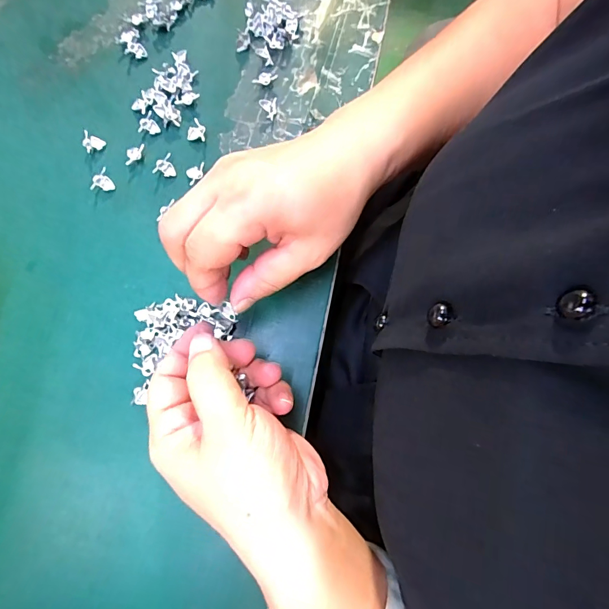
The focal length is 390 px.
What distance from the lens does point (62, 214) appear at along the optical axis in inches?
10.72

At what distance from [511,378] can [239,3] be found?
1.081ft

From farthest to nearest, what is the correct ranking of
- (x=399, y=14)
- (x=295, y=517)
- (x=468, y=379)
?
(x=399, y=14) → (x=295, y=517) → (x=468, y=379)

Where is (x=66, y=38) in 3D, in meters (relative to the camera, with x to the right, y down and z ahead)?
(-0.183, -0.205, 0.300)

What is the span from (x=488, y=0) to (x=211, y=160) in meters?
0.205

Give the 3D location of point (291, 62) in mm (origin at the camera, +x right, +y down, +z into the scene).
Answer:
(-10, -181, 293)

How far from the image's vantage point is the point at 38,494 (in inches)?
9.42

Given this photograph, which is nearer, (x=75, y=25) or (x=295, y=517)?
(x=295, y=517)

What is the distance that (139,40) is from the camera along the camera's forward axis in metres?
0.295

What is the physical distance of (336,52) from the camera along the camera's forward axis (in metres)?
0.296

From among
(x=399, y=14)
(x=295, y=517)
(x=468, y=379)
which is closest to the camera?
(x=468, y=379)

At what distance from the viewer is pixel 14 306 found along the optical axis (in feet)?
0.856

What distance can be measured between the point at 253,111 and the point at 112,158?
107 mm

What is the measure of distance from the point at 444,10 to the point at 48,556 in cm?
148.4

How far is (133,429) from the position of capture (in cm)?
24.3

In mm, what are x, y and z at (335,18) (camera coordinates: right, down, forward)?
(24, -221, 301)

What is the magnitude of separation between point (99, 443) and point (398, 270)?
0.210 metres

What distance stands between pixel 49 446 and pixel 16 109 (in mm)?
242

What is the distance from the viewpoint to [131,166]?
10.89 inches

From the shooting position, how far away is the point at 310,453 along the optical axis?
201 millimetres

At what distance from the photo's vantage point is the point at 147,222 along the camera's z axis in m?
0.270

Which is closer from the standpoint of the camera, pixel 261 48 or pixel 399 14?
pixel 261 48

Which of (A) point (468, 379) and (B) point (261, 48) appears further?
(B) point (261, 48)
